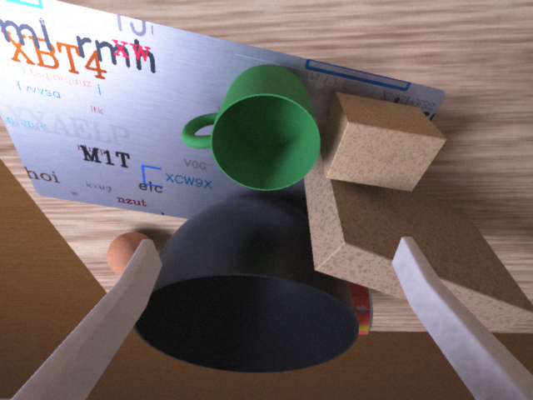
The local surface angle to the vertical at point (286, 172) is 1 degree.
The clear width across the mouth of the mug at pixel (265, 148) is 7.7 centimeters.
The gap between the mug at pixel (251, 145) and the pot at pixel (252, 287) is 3.9 centimeters.
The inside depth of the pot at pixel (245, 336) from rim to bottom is 11.9 centimeters.
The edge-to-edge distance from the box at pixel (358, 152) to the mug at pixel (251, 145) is 1.6 centimeters.
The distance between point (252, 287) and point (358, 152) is 28.9 centimeters.
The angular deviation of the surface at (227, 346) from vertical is 2 degrees.
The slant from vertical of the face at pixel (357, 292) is 14 degrees.
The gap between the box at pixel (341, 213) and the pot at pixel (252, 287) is 2.1 centimeters.
